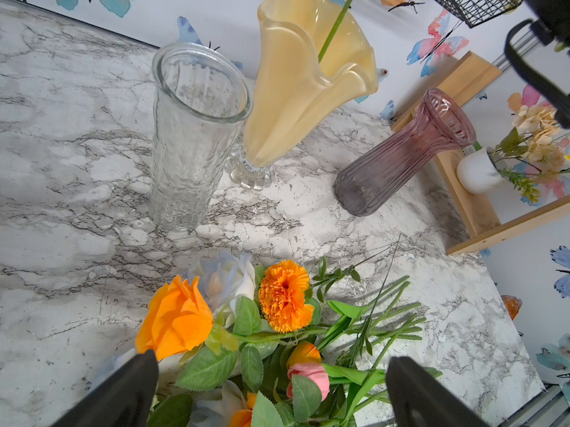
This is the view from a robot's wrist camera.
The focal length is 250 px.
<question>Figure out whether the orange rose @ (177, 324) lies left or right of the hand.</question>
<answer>left</answer>
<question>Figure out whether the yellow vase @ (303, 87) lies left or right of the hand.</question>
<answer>right</answer>
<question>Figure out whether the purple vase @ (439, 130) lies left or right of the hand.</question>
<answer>right</answer>
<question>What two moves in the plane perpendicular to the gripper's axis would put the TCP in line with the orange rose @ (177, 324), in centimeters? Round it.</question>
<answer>The alignment correction needed for the orange rose @ (177, 324) in the tool frame is 7 cm left and 7 cm down.</answer>
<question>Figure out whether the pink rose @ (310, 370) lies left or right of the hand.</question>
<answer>right</answer>
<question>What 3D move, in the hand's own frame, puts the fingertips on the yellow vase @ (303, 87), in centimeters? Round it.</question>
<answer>You'd move 3 cm right, 9 cm up and 20 cm forward.</answer>
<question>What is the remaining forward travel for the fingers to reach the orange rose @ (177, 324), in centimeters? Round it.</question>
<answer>Around 8 cm forward.</answer>
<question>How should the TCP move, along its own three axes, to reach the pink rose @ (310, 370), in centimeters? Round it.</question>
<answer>Measured from the fingertips in the gripper's own frame, the pink rose @ (310, 370) lies 4 cm right, 14 cm down and 9 cm forward.</answer>
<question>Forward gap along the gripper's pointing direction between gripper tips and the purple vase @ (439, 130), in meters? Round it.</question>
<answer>0.28 m more.</answer>
